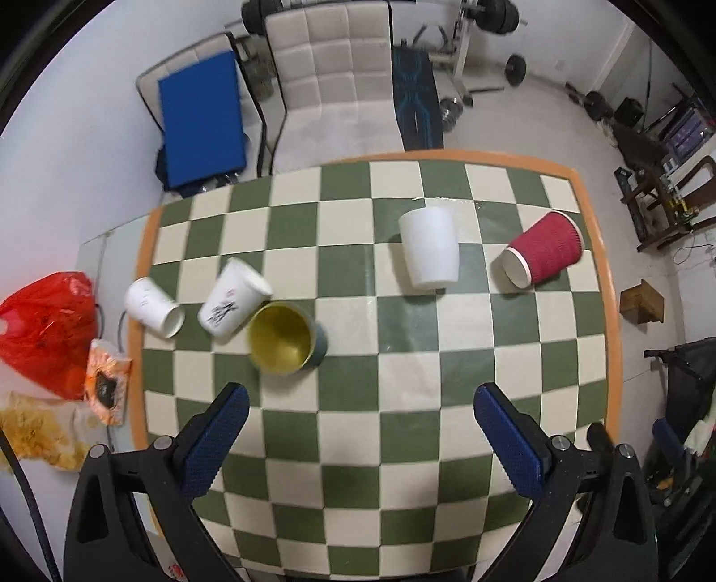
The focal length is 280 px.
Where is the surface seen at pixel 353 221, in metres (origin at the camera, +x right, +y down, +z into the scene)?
(-0.009, -0.123, 0.397)

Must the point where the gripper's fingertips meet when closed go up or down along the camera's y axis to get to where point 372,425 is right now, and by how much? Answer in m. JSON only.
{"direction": "down", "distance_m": 0.128}

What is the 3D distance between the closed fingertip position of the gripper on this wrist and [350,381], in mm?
236

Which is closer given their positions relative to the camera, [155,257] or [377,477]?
[377,477]

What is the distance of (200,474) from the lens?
68mm

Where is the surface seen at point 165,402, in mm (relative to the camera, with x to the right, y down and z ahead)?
(-335, 171, 363)

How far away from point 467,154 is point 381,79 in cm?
65.0

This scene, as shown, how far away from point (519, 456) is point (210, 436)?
110 mm

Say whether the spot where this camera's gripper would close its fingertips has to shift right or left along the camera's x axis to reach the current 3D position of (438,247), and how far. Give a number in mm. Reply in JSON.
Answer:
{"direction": "right", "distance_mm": 95}

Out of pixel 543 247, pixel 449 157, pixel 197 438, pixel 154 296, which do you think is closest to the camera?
pixel 197 438

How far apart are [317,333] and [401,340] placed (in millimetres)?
131

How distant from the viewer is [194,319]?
0.387 meters

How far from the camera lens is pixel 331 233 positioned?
0.396 m

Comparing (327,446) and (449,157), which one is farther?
(449,157)

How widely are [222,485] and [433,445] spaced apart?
341 millimetres

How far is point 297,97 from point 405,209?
809 millimetres

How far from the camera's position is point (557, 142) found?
1297 millimetres

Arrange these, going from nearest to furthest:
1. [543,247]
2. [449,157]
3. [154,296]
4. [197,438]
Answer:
[197,438], [543,247], [154,296], [449,157]

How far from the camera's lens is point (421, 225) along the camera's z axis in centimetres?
32.0

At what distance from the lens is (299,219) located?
1.325 feet

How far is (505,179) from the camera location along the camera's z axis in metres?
0.398

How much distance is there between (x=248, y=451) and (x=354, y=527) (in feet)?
0.650

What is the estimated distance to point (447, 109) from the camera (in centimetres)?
123.4

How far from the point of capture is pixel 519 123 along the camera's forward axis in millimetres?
1332

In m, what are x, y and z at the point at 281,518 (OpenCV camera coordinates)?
(-0.122, 0.337, 0.320)

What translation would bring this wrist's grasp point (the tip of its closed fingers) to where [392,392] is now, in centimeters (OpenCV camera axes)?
(4.4, 8.3, 21.9)

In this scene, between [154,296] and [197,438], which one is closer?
[197,438]
